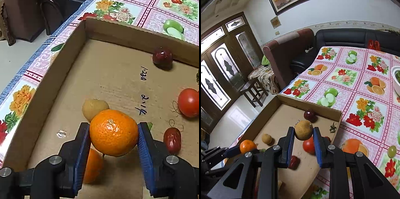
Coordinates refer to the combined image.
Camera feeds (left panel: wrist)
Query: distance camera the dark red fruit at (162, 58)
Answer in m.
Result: 0.216 meters
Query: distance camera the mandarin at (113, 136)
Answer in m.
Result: 0.104 meters
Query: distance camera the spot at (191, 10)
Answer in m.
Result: 0.308 meters
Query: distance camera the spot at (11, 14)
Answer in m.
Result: 1.115 meters
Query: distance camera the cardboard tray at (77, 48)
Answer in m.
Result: 0.236 meters
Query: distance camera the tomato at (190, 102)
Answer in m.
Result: 0.175 meters
